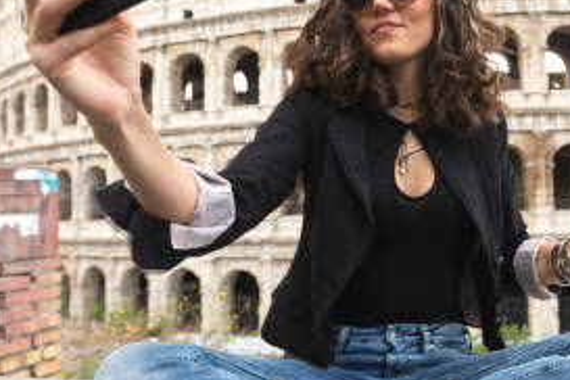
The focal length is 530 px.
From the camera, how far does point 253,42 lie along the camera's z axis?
1691 centimetres

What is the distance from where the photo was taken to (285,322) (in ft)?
5.33

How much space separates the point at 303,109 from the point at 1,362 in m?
3.30

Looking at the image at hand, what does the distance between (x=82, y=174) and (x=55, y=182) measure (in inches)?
631

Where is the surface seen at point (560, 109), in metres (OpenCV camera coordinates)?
(7.86, -2.31, 13.86)

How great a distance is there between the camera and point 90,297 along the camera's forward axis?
2008 cm

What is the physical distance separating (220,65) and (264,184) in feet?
54.0

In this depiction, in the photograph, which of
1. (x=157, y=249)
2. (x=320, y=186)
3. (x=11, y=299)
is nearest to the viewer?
(x=157, y=249)

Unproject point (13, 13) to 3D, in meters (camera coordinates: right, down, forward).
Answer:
(-10.20, -6.98, 23.32)

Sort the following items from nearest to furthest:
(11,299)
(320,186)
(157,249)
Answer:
(157,249), (320,186), (11,299)

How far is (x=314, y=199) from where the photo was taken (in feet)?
5.26

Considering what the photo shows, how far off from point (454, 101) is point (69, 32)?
106 cm

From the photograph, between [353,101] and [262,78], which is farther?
[262,78]

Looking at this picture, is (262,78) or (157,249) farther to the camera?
(262,78)

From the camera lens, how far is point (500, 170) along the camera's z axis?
66.4 inches

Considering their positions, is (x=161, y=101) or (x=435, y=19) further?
(x=161, y=101)

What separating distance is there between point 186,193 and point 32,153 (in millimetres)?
22452

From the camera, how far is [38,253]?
4.36 m

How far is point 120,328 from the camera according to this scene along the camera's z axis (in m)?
7.94

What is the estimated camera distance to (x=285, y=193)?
1.56m

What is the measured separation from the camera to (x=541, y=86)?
14.1 m

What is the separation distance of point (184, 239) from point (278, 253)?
14.9 m

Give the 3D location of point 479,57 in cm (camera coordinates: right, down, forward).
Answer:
(65, -44, 166)
